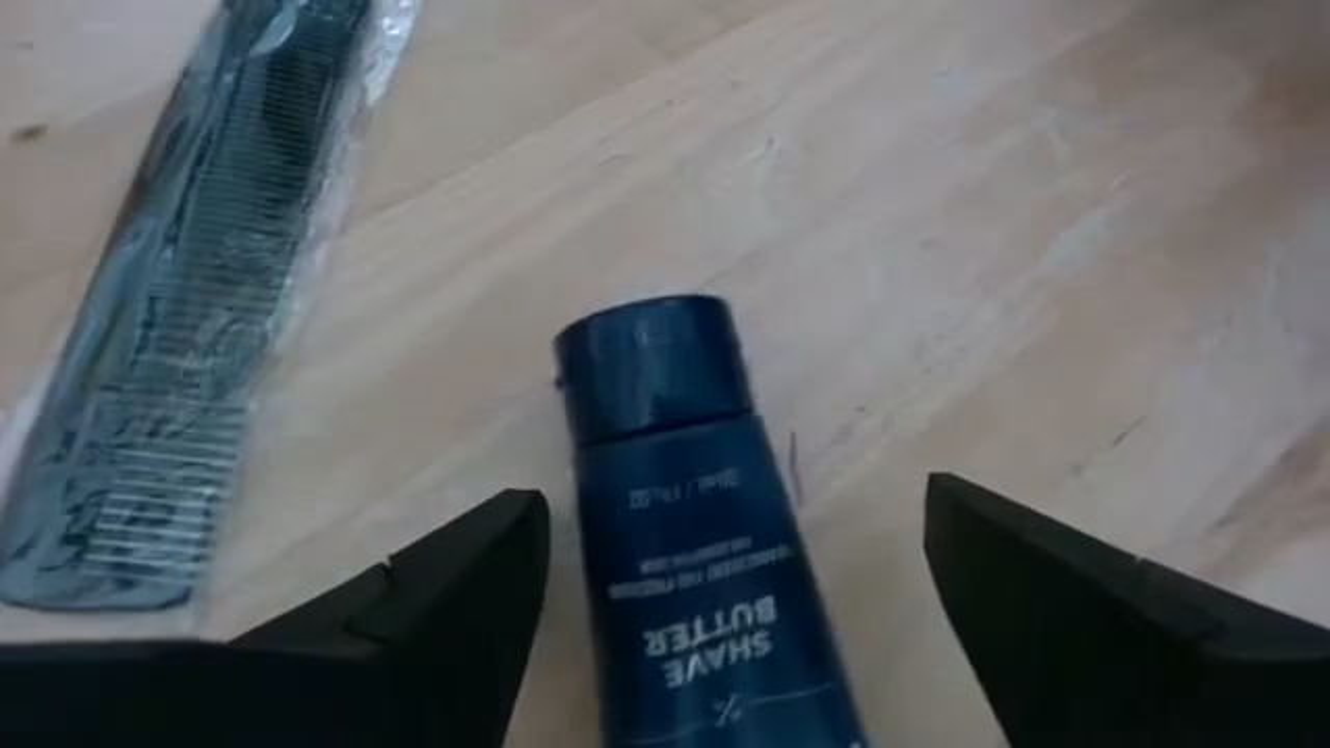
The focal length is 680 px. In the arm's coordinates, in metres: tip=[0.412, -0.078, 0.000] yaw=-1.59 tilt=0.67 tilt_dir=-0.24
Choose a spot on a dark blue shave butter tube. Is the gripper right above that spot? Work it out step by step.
Dark blue shave butter tube: pixel (676, 518)
Spot straight below the gripper: (732, 499)
Gap right in the image ≈ -0.012 m
Gap up in the image ≈ -0.005 m
Image right, in the arm's axes = (cos(yaw), sin(yaw)) = (cos(-1.59), sin(-1.59)) = (-0.019, -1.000)
Image up, in the arm's axes = (-sin(yaw), cos(yaw)) = (1.000, -0.019)
Move = gap right × image right + gap up × image up = -0.012 × (-0.019, -1.000) + (-0.005) × (1.000, -0.019) = (-0.005, 0.012) m
New position = tip + move = (0.412, -0.078) + (-0.005, 0.012) = (0.407, -0.066) m
Length of the move = √((-0.005)² + 0.012²) = 0.013 m
Lined up (within 0.02 m)? 0.013 < 0.02, so yes
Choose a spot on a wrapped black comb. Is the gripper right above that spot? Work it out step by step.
Wrapped black comb: pixel (179, 312)
Spot straight below the gripper: (732, 499)
Gap right in the image ≈ -0.094 m
Gap up in the image ≈ 0.032 m
Image right, in the arm's axes = (cos(yaw), sin(yaw)) = (cos(-1.59), sin(-1.59)) = (-0.019, -1.000)
Image up, in the arm's axes = (-sin(yaw), cos(yaw)) = (1.000, -0.019)
Move = gap right × image right + gap up × image up = -0.094 × (-0.019, -1.000) + 0.032 × (1.000, -0.019) = (0.034, 0.093) m
New position = tip + move = (0.412, -0.078) + (0.034, 0.093) = (0.446, 0.015) m
Length of the move = √(0.034² + 0.093²) = 0.099 m
Lined up (within 0.02 m)? 0.099 ≥ 0.02, so no
